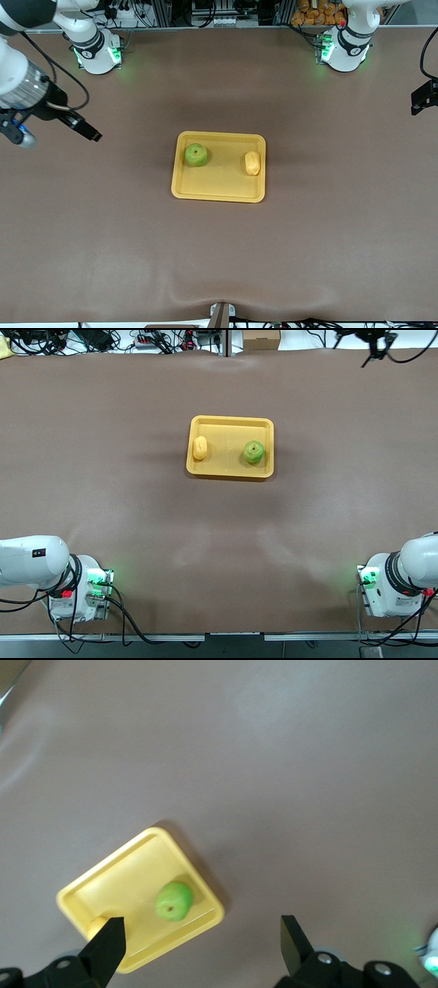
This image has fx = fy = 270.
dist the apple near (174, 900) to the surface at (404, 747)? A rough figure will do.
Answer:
About 54 cm.
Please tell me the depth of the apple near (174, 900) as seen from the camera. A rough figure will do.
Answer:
About 54 cm.
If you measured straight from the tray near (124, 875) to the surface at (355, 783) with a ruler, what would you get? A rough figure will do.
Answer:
About 54 cm.
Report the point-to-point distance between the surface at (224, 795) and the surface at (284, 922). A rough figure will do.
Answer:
About 42 cm.
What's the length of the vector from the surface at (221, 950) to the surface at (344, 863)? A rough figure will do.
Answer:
About 36 cm.
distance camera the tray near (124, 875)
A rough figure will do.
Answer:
About 62 cm.
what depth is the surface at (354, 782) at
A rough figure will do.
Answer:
About 52 cm.
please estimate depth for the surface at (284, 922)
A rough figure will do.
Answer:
About 14 cm.
